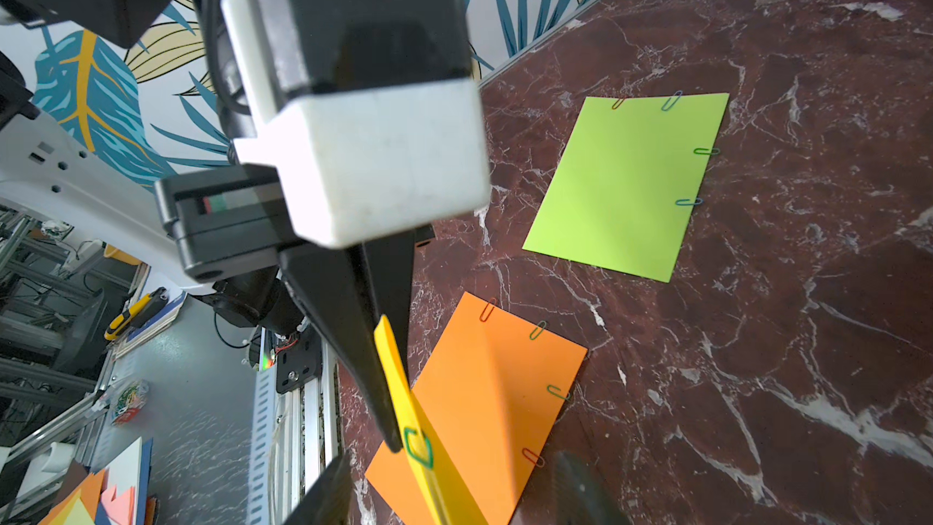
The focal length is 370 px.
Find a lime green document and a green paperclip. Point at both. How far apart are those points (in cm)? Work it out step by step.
Lime green document: pixel (627, 185), depth: about 39.0 cm
Green paperclip: pixel (418, 447), depth: about 11.5 cm
Difference in the image plane: about 23.7 cm
Depth difference = 39.0 - 11.5 = 27.5 cm
Total distance = sqrt(difference in the image plane^2 + depth difference^2) = sqrt(23.7^2 + 27.5^2) = 36.3 cm
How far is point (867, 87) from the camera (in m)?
0.322
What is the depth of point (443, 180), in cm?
6.0
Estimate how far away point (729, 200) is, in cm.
33.5
